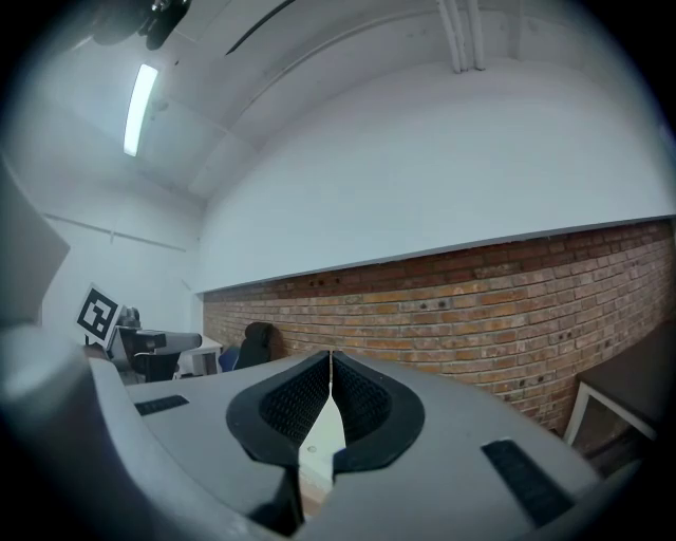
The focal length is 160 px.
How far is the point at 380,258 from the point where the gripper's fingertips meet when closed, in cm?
62.3

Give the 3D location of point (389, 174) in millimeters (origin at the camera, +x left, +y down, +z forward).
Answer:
(-263, -488, 714)

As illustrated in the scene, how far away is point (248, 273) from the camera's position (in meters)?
1.184

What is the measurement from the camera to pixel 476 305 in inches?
22.05

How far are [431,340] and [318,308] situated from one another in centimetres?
64.6

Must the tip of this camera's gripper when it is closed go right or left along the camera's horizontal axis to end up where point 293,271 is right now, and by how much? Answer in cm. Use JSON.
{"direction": "left", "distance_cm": 25.3}

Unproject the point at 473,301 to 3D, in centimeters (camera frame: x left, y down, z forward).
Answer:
(-60.0, 13.2, 57.1)

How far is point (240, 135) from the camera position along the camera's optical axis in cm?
132.8

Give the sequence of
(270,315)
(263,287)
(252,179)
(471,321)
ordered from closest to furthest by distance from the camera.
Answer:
(471,321) < (270,315) < (263,287) < (252,179)

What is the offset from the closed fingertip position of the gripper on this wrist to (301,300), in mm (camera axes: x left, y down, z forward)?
(231, 143, 942)

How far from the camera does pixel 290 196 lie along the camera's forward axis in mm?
1061

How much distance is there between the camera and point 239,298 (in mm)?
1471

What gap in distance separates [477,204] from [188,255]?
3416mm

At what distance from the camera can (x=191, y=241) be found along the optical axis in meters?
2.149

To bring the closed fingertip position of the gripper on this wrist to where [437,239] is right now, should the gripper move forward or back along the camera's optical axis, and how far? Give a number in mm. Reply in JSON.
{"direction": "forward", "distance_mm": 463}

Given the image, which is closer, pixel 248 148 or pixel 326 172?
pixel 326 172

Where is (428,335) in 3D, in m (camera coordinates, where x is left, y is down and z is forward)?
(-0.418, 0.293, 0.647)

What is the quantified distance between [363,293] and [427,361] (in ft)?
1.510

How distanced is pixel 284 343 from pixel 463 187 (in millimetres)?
1379

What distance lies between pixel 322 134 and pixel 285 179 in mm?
462

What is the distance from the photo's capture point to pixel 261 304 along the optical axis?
1.261 meters

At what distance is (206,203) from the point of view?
7.894 feet

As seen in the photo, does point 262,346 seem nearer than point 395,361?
No

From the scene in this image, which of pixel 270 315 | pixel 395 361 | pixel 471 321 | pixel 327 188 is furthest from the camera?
pixel 270 315

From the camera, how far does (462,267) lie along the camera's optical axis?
61.7 cm

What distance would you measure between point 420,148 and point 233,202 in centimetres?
192.6

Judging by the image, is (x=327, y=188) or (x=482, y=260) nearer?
(x=482, y=260)
